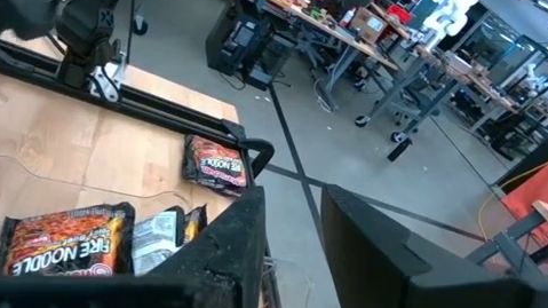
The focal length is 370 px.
left or right the dark brown Maruchan noodle packet at <66, 243>: left
fingertips to the dark brown Maruchan noodle packet at <66, 243> along approach axis: 25.5 cm
Gripper-view vertical move to the dark brown Maruchan noodle packet at <66, 243>: down
